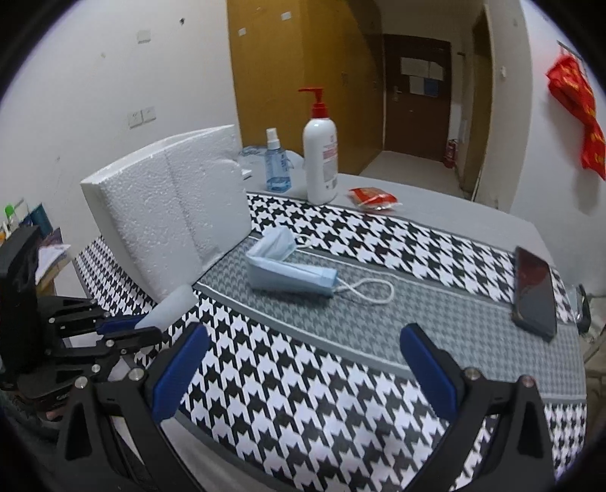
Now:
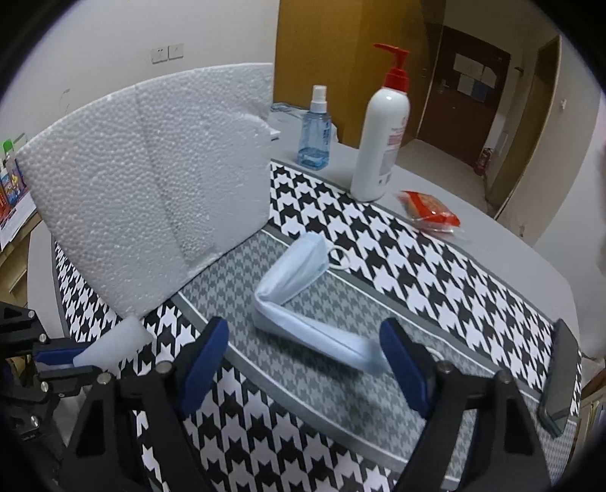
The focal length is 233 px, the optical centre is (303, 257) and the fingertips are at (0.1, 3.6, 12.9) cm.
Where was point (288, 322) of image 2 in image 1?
[268, 264]
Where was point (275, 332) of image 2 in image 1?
[264, 287]
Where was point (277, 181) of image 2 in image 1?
[255, 205]
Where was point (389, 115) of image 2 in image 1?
[319, 137]
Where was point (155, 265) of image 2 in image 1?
[181, 258]
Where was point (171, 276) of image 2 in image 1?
[191, 266]
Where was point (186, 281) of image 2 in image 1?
[202, 274]
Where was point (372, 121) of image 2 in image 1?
[308, 145]
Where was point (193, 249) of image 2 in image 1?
[204, 248]
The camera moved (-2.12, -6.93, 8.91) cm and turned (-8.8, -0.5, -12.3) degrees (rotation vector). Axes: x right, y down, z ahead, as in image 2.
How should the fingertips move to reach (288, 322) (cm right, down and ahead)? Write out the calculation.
In image 1: (268, 264)
Lens distortion: small
Corrected for the turn = (268, 264) rotated by (8.8, 0.5, 12.3) degrees = (273, 221)
Shift in y = 221 - 322 = -101 px
Pixels from centre = 221 - 257 = -36 px
Depth = (focal length · move down - pixels from centre · move ahead) / shift = (233 · (-6.93) - (-36) · 8.91) / (-101) = (-1614.69 - (-320.76)) / (-101) = -1293.93 / (-101) = 12.8 cm
Right of the camera = (x - centre x) · depth / focal length = (288 - 303) · 12.8 / 233 = -0.8 cm
Down from the camera = (y - centre y) · depth / focal length = (322 - 257) · 12.8 / 233 = 3.6 cm
From the fingertips = (right, down, depth) - fingertips = (-0.8, 3.6, 12.8) - (0.1, 3.6, 12.9) = (-0.9, 0.0, -0.1) cm
Is that point where the fingertips would close? yes
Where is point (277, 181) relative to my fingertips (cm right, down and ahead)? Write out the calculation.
In image 1: (255, 205)
Lens distortion: small
Corrected for the turn = (255, 205) rotated by (8.8, 0.5, 12.3) degrees = (271, 157)
Shift in y = 157 - 181 = -24 px
Pixels from centre = 157 - 257 = -100 px
Depth = (focal length · move down - pixels from centre · move ahead) / shift = (233 · (-6.93) - (-100) · 8.91) / (-24) = (-1614.69 - (-891)) / (-24) = -723.69 / (-24) = 30.2 cm
Right of the camera ≈ -3.4 cm
Down from the camera ≈ -10.4 cm
From the fingertips = (right, down, depth) - fingertips = (-3.4, -10.4, 30.2) - (0.1, 3.6, 12.9) = (-3.5, -14.0, 17.3) cm
Is that point where the fingertips would close? no
